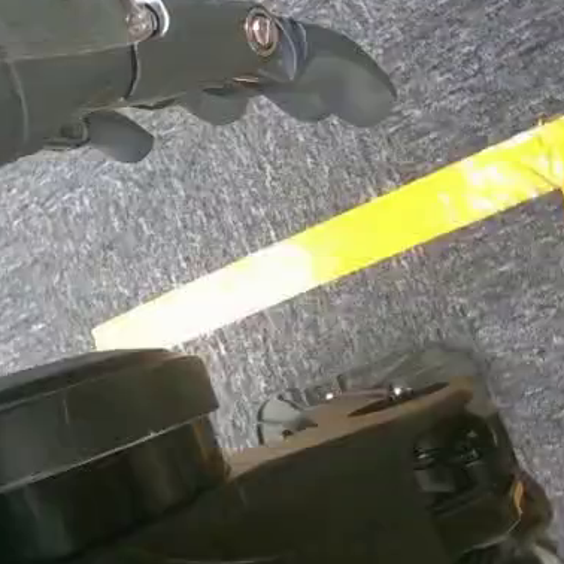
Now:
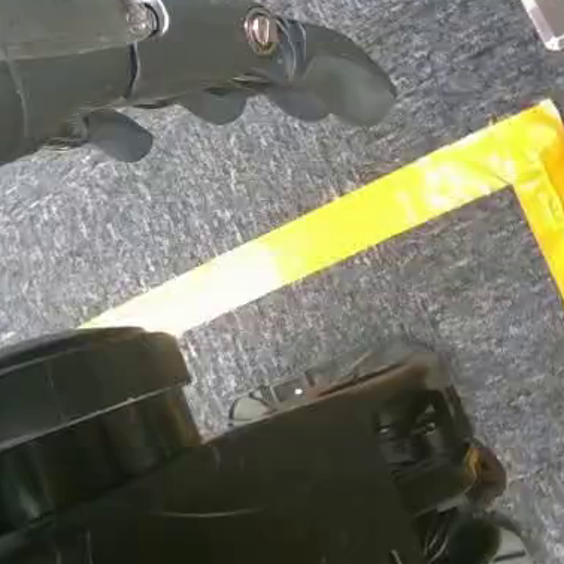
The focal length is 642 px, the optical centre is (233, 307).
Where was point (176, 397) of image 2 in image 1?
[202, 426]
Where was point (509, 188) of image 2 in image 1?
[558, 192]
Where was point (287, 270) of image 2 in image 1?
[321, 271]
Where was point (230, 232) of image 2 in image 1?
[264, 229]
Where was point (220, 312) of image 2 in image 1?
[251, 312]
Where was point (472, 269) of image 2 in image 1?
[515, 275]
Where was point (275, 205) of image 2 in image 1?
[311, 203]
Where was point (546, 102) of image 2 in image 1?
out of view
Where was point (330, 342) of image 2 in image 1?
[364, 346]
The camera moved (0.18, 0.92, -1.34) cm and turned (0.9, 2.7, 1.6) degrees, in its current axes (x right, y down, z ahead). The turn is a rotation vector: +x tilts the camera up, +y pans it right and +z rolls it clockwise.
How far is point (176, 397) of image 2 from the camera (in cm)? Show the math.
Same point in image 1: (202, 426)
Lens distortion: small
Corrected for the turn = (202, 426) rotated by (-0.9, -2.7, -1.6) degrees = (175, 438)
Parallax in y = 438 - 397 = 41 px
Pixels from centre = 438 - 307 = 131 px
Depth = (focal length * move down - pixels from centre * move ahead) / parallax = (642 * 0.92 - 131 * (-1.34)) / 41 = (590.64 - (-175.54)) / 41 = 766.18 / 41 = 18.7 cm
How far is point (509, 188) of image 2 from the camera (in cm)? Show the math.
Same point in image 1: (558, 192)
Lens distortion: small
Corrected for the turn = (558, 192) rotated by (-0.9, -2.7, -1.6) degrees = (517, 196)
Parallax in x = 517 - 509 = 8 px, too small to triangulate
Estimated depth ~ 58.0 cm
